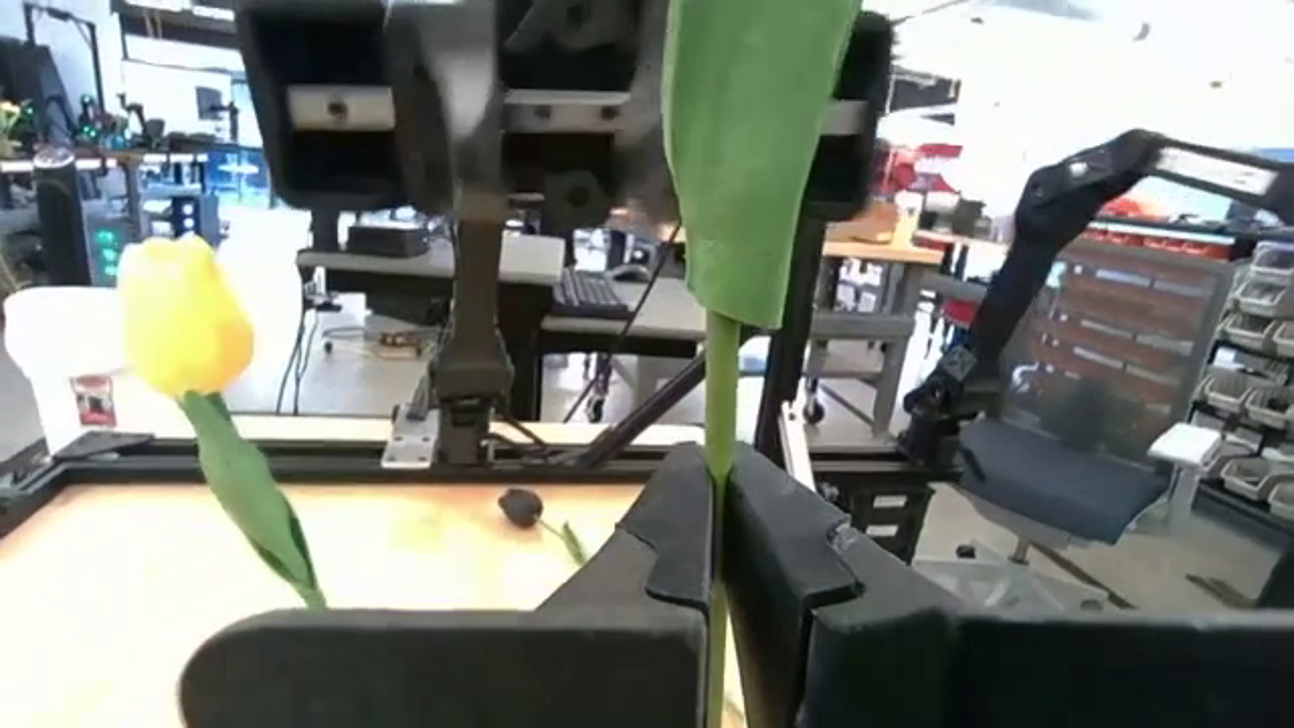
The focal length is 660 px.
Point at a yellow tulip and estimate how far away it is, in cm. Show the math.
Pixel: (187, 322)
Edges: (176, 242), (195, 390)
Size in the image = √((195 - 176)² + (390 - 242)²) = 149 px
True size ≈ 4.1 cm
Depth = focal length · true size / size in the image = 660 · 4.1 / 149 = 18.2 cm
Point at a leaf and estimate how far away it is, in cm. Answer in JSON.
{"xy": [235, 468], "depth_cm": 20.1}
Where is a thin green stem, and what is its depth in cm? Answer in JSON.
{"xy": [720, 326], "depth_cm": 9.5}
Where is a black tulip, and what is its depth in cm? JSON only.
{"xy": [518, 502], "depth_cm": 65.2}
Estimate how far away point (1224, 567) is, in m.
2.69
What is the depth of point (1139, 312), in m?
1.97
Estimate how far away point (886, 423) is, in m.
3.09
